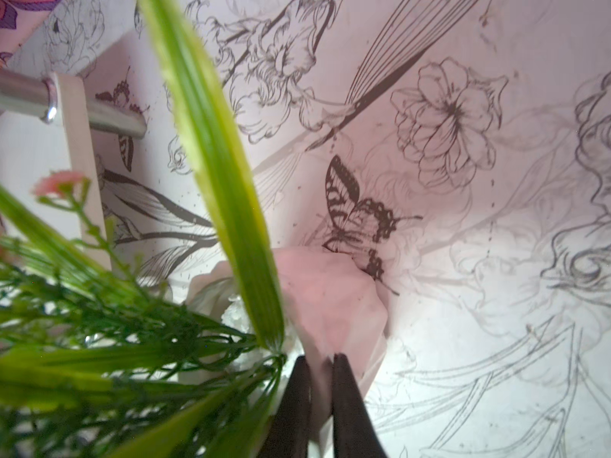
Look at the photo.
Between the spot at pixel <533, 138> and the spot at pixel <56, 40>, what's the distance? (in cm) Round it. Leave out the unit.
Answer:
50
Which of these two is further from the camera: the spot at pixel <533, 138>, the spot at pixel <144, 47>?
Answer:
spot at pixel <144, 47>
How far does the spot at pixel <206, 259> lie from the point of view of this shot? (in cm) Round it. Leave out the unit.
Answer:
23
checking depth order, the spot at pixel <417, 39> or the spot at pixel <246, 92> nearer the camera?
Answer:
spot at pixel <417, 39>
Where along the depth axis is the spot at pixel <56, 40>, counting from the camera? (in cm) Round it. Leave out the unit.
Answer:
33
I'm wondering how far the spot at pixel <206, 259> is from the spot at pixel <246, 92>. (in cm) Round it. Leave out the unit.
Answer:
13
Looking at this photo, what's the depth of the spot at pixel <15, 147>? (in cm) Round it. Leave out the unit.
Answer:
24
